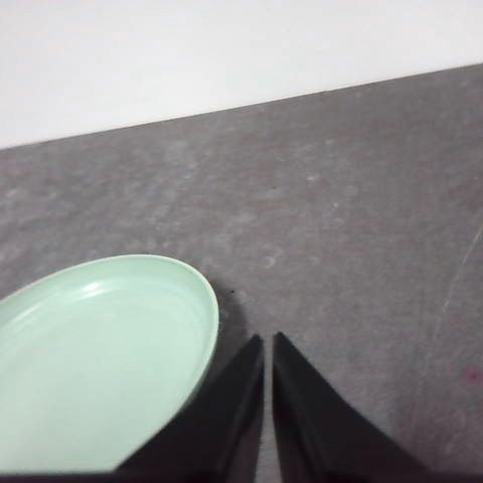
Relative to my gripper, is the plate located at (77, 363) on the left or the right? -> Left
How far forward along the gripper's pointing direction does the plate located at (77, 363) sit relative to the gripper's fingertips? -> 15.3 cm
